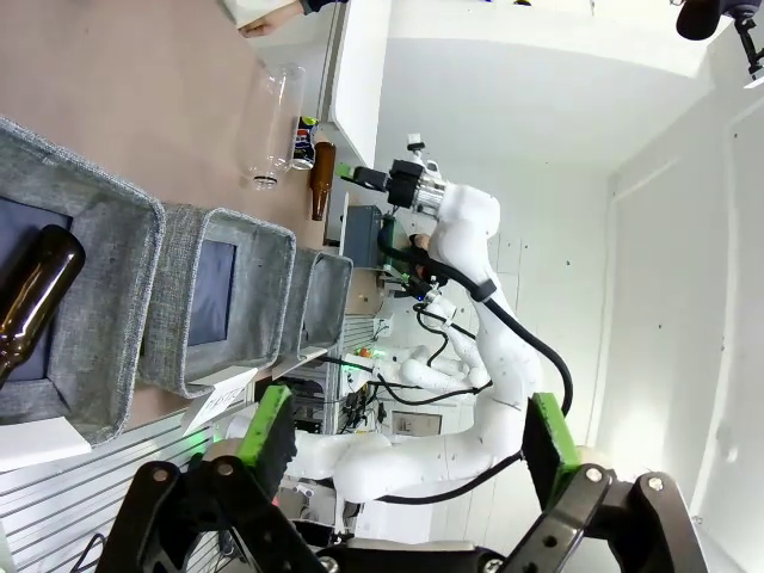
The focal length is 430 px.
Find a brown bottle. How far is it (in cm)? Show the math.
Position in the image: (322, 173)
Edges: (314, 220), (327, 142)
Size in pixels = √((327 − 314)² + (220 − 142)²) = 79 px
Physical size ≈ 19.8 cm
Depth = focal length × physical size / size in pixels = 430 × 19.8 / 79 = 107.8 cm
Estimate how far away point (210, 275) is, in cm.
63.1
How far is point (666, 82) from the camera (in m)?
1.841
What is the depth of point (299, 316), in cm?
80.9
